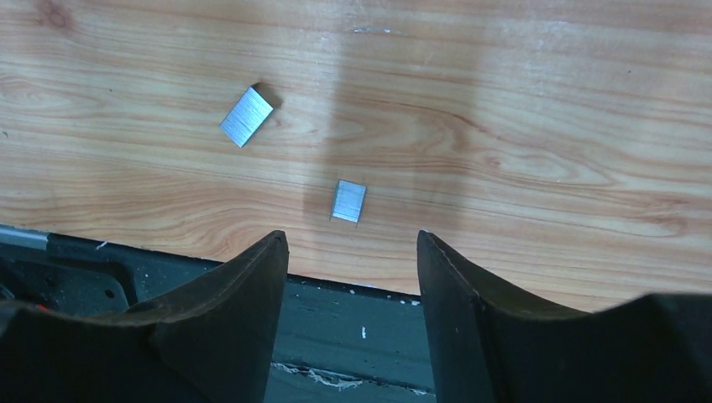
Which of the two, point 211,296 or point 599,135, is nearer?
point 211,296

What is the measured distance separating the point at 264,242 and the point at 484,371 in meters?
0.087

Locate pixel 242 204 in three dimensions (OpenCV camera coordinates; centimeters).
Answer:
(-5.3, 0.2, 17.2)

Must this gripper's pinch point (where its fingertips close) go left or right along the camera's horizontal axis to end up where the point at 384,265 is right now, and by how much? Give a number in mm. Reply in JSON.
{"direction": "right", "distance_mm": 21}

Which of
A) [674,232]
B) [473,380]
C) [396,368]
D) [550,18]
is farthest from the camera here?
[396,368]

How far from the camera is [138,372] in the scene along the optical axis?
0.176 feet

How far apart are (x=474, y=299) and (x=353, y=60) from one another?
9.4 centimetres

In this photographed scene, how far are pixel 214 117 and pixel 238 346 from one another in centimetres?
10.1

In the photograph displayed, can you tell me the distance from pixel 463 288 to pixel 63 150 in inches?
7.82

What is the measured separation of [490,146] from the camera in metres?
0.138

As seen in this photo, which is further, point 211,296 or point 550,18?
point 550,18

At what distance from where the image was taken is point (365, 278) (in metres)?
0.179

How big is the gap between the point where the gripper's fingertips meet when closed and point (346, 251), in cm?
2.6

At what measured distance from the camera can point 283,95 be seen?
14.3cm

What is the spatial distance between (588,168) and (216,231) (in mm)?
168

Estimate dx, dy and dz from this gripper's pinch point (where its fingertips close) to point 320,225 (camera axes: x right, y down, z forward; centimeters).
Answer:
(-0.9, -0.6, 2.0)

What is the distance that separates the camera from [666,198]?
13.4cm

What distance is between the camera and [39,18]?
0.148 meters

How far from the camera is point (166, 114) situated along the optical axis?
6.20 inches

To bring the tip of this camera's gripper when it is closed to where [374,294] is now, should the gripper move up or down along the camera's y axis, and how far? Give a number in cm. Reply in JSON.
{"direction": "down", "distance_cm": 3.0}

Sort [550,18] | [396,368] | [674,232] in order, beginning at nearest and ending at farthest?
[550,18] → [674,232] → [396,368]

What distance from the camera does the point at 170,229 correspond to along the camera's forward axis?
189 mm

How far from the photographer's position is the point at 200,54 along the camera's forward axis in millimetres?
142

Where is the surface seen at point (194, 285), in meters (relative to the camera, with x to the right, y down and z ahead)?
(-0.041, 0.022, 0.092)

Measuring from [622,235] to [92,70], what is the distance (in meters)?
0.233

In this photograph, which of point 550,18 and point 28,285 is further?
point 28,285

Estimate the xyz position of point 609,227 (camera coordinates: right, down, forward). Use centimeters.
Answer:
(10.3, 1.1, 14.4)
